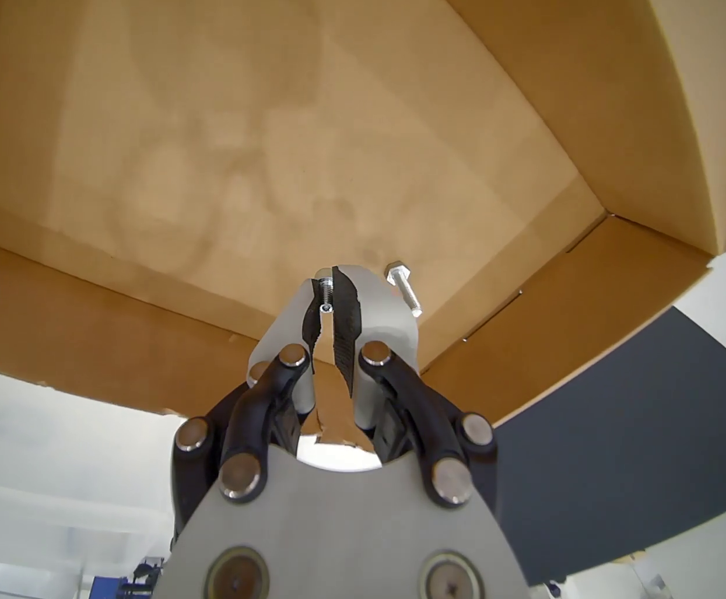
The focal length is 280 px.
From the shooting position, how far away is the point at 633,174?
0.409 ft

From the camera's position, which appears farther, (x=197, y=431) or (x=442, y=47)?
(x=442, y=47)

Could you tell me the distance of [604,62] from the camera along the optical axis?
0.083 metres

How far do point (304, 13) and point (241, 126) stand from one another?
0.049 m

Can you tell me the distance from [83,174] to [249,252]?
80mm

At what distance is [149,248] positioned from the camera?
139 millimetres

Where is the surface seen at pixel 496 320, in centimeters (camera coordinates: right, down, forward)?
(9.8, 1.6, 21.5)

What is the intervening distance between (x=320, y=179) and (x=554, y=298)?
6.60 inches

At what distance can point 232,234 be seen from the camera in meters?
0.144

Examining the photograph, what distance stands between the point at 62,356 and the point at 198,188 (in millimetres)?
96

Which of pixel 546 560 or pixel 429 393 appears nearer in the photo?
pixel 429 393

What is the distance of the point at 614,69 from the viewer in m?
0.083

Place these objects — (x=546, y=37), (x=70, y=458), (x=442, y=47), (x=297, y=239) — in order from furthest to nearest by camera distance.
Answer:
(x=70, y=458) > (x=297, y=239) > (x=442, y=47) > (x=546, y=37)

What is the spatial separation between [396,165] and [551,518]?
0.924 m

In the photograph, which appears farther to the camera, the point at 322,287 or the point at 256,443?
the point at 322,287

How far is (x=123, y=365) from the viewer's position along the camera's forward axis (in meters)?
0.128

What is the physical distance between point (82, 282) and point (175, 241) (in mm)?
59

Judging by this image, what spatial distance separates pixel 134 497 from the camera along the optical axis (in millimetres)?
329

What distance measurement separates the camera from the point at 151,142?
0.111 metres

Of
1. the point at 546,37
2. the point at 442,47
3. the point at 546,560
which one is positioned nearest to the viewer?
the point at 546,37

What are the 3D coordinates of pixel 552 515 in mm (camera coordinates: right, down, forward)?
(460, 527, 684)

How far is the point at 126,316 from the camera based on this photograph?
0.475ft

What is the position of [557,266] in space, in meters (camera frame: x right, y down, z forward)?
(0.131, -0.022, 0.193)
